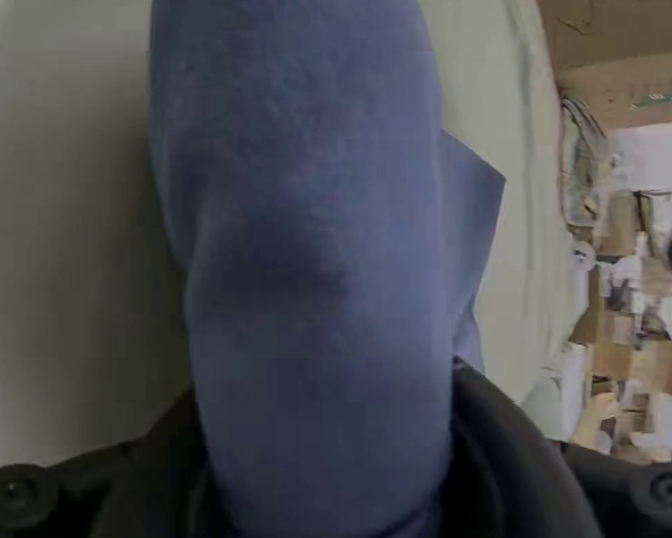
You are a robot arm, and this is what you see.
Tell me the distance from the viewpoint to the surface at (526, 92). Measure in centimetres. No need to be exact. Approx. 41 cm.
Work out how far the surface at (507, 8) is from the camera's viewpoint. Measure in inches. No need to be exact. Approx. 16 in.
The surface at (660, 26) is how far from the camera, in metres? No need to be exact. Approx. 0.55 m.
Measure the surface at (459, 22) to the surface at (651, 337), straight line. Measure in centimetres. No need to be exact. Approx. 305 cm.
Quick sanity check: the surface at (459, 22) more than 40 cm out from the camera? No.
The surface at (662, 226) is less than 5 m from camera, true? Yes.
